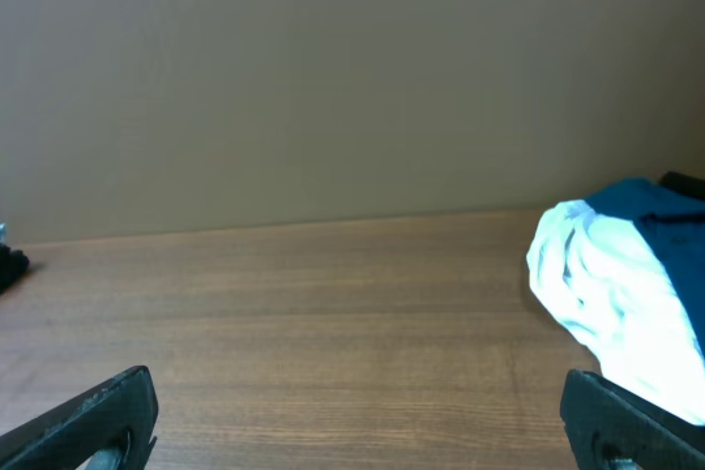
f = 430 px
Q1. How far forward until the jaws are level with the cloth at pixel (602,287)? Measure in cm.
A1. About 25.9 cm

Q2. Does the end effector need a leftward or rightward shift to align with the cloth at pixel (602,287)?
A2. Right

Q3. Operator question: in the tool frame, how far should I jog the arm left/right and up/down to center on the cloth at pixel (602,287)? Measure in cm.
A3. Right by 21.2 cm, then down by 13.4 cm

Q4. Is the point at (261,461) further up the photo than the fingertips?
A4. No

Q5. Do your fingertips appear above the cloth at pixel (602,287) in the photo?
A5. No

